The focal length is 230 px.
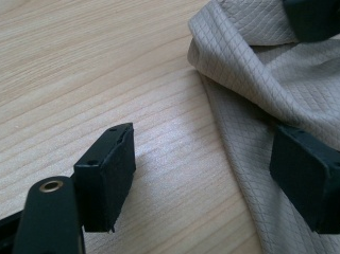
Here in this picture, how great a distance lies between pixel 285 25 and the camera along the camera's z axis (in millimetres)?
97

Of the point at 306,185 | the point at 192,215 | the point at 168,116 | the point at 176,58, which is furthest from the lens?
the point at 176,58

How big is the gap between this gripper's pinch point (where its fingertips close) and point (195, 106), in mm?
22

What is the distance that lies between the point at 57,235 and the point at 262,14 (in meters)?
0.104

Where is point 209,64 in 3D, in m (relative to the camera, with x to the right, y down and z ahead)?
(0.016, -0.025, 0.091)

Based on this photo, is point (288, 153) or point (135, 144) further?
point (135, 144)

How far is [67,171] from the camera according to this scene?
0.108m

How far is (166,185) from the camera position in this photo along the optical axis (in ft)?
0.339

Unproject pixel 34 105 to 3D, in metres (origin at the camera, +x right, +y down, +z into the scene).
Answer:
(-0.073, -0.012, 0.128)

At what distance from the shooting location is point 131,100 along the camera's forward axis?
0.128m

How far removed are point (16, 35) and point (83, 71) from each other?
0.201 feet

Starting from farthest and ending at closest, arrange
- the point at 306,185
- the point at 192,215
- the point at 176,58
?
1. the point at 176,58
2. the point at 192,215
3. the point at 306,185

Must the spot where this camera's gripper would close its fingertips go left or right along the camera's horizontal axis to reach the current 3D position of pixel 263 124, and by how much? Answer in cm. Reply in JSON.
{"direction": "right", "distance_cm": 2.6}

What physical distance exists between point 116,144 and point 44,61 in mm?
102

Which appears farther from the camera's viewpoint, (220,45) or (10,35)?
(10,35)

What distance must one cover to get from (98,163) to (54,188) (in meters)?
0.014

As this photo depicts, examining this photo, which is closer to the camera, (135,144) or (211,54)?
(211,54)

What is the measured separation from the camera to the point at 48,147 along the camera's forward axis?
0.115 meters

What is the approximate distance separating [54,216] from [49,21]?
15.7 centimetres

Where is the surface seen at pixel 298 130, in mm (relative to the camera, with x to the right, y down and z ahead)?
(46, 1, 80)

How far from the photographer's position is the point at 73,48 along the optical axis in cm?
15.0

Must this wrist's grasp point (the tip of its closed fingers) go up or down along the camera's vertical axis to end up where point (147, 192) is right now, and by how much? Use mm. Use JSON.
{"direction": "down", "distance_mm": 22}

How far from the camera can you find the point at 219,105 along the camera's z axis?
11.9 cm

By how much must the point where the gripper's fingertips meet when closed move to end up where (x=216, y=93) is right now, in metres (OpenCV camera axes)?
(0.010, -0.026, 0.010)

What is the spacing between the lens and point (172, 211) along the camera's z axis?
0.098 m

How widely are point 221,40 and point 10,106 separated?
117 mm

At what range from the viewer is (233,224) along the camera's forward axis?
9.4cm
